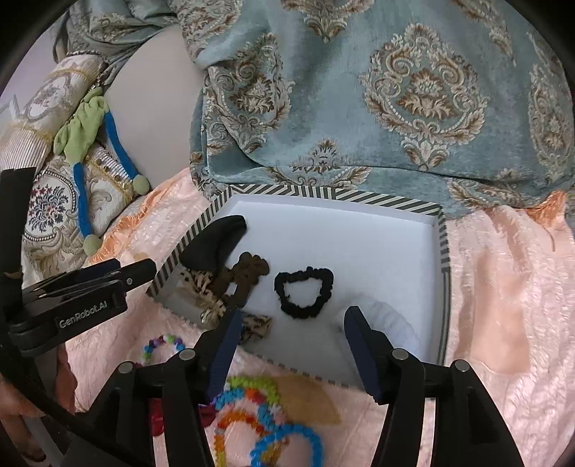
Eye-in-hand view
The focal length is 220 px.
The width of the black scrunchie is 5.6 cm.
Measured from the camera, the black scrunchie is 23.1 cm away.
